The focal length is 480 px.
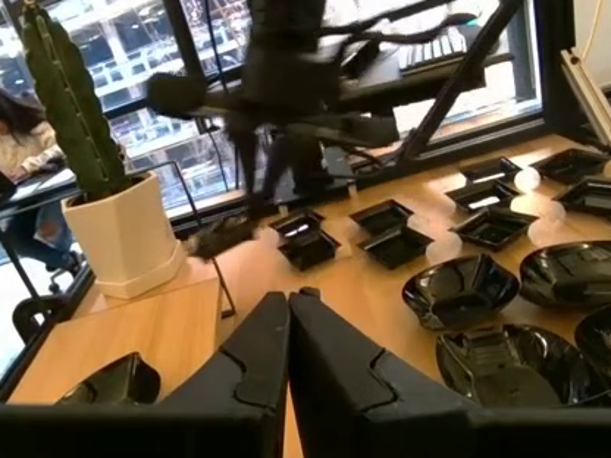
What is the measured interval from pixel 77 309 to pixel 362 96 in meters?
0.74

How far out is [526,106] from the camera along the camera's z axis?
797 mm

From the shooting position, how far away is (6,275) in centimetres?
295.0

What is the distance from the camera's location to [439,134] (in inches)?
31.69

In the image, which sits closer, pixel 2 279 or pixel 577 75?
pixel 577 75

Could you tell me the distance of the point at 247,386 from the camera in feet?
0.20

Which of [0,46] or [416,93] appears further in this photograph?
[0,46]

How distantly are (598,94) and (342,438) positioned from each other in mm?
730

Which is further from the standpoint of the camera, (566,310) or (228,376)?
(566,310)

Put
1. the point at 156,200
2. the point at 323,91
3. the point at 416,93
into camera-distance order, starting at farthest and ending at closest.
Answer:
the point at 416,93 > the point at 156,200 > the point at 323,91

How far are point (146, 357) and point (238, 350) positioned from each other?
39.4 cm

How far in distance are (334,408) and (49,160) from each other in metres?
2.35

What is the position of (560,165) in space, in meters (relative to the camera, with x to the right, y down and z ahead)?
(0.313, -0.079, 0.632)

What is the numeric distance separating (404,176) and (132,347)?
47.5 cm

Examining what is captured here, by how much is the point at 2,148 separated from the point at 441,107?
6.838 ft

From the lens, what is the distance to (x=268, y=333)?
79 mm

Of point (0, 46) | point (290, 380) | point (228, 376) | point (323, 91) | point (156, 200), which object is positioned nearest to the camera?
point (228, 376)

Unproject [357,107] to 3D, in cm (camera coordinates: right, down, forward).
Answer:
(11.2, -26.9, 107.9)

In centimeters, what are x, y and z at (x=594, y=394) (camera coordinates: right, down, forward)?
(16.7, 9.7, 30.0)

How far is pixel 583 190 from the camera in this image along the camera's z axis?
55.9 cm

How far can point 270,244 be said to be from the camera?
65.7 cm

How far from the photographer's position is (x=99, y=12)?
283.2cm

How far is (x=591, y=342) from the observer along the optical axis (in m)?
0.34
